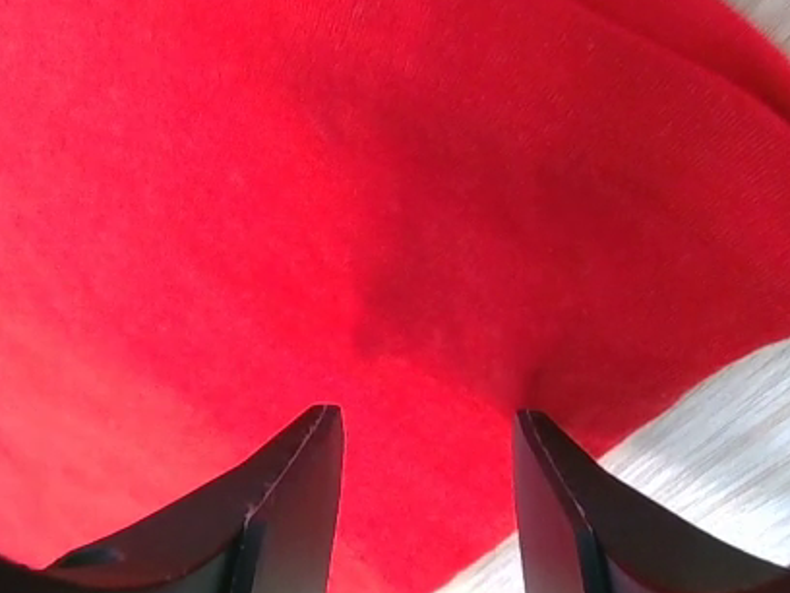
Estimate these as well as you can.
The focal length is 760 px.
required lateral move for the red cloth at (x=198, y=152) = left
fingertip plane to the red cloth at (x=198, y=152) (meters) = 0.030
